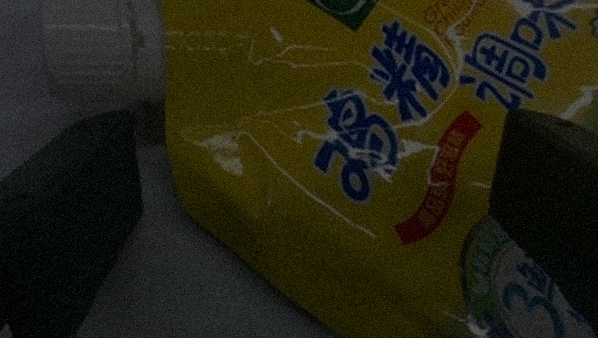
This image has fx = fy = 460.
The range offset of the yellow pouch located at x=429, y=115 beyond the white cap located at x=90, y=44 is 24 mm.
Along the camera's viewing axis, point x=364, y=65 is 106 mm out.
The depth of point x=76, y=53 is 84 mm.
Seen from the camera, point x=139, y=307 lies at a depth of 93 mm.
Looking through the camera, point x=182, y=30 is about 91 mm away.
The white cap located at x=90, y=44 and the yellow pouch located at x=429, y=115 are 75 mm apart.
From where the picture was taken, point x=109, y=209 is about 75 mm away.
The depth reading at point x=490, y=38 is 116 mm.
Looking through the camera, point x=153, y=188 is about 97 mm away.
